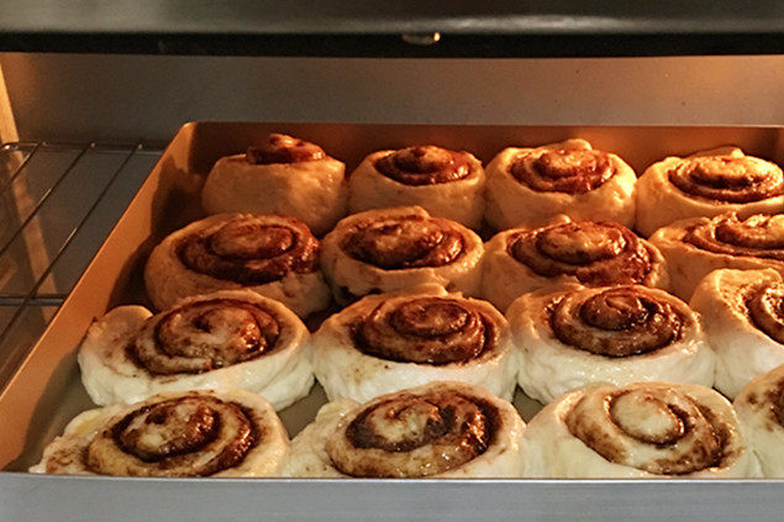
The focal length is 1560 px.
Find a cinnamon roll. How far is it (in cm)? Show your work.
Pixel: (172, 437)
Edge pixels: (46, 449), (283, 430)
Span in the image = sqrt((283 - 46)**2 + (449 - 430)**2) = 238 px
Physical span ~ 6.8 cm
Distance from the camera = focal length * physical span / span in the image = 1560 * 6.8 / 238 = 44.6 cm
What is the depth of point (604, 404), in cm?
45.2
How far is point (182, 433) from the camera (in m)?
0.444
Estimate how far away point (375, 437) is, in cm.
44.6
